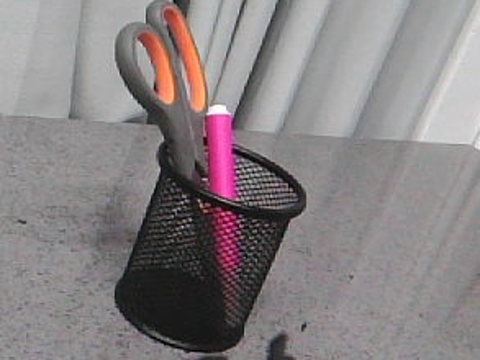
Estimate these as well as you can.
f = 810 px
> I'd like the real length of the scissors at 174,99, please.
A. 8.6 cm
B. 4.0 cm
A. 8.6 cm
